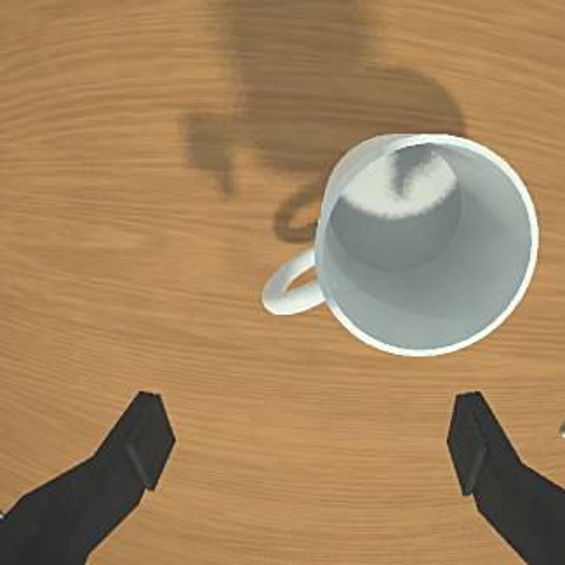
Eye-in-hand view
In this image, is the surface at [352, 433] less than 10 cm from the tips of the fingers?
[A] No
[B] Yes
[A] No
Are my finger tips less than 18 cm off from the surface at [482, 197]?
[A] No
[B] Yes
[B] Yes
To get my fingers lined up with the mug at [416, 245], which way and how far do I move sideways?
[A] 6.0 cm left
[B] 6.0 cm right
[B] 6.0 cm right
How far the fingers are from the surface at [418, 315]?
[A] 19.0 cm
[B] 9.2 cm
[B] 9.2 cm
